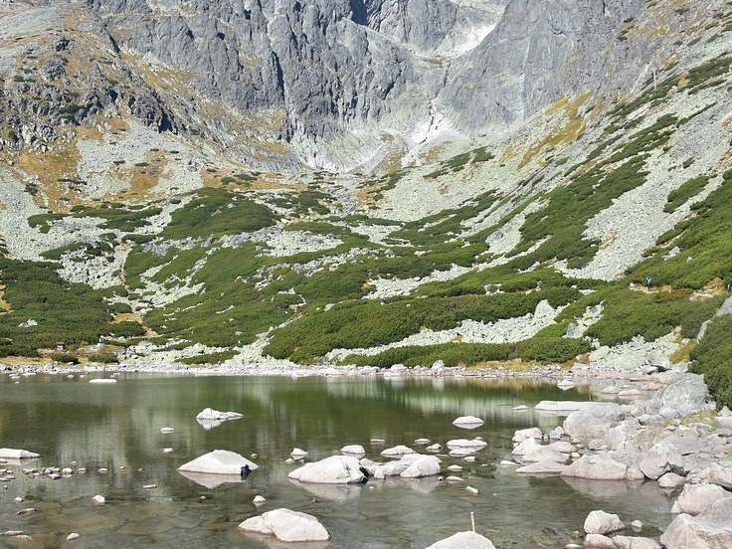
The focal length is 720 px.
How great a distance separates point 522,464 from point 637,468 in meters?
3.53

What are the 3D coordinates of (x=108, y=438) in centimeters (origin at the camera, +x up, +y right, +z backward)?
(-657, -1040, -2907)

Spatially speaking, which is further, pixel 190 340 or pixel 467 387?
pixel 190 340

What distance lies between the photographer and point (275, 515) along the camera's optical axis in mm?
16886

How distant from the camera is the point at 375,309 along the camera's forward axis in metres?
70.9

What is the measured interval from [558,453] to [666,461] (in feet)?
11.8

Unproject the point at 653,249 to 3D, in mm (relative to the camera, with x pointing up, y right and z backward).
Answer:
(2267, 24183, -62815)

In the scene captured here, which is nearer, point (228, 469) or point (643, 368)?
point (228, 469)

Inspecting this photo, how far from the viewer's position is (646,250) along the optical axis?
209 feet

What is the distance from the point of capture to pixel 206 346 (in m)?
74.8

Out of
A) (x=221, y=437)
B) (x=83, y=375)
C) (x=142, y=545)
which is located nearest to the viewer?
(x=142, y=545)

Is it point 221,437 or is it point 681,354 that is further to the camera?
point 681,354

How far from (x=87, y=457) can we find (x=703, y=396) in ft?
76.2

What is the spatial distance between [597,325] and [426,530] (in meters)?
38.0

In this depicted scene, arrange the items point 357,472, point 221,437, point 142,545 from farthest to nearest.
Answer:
1. point 221,437
2. point 357,472
3. point 142,545

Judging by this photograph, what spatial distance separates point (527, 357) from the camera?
53188 millimetres

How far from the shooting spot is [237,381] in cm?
5456

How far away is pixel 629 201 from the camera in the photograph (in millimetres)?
76317

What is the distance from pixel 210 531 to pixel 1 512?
5.41 meters

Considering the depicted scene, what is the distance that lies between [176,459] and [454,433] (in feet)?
36.4

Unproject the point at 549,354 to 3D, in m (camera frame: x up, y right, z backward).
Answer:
(-5.48, 12.68, -51.96)

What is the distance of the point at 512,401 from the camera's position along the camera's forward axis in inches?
1502

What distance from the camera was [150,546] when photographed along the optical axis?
15559mm
